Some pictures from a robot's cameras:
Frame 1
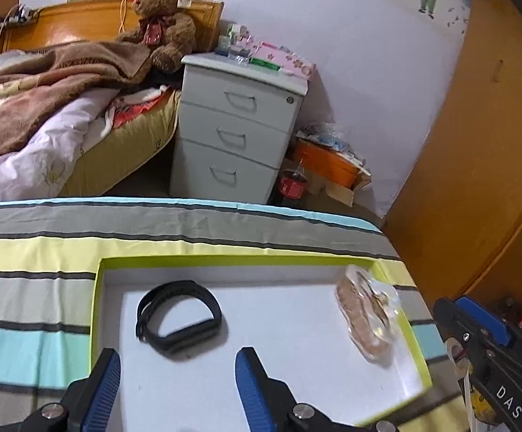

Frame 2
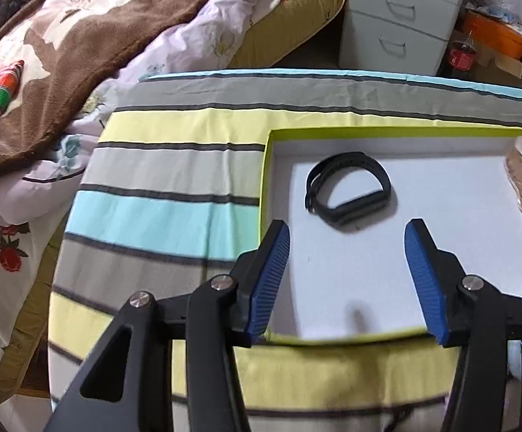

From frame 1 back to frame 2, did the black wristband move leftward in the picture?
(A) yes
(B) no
B
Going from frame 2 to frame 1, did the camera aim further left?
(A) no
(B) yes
A
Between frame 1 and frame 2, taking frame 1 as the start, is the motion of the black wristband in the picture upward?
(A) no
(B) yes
B
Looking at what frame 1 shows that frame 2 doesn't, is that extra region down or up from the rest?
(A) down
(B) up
B
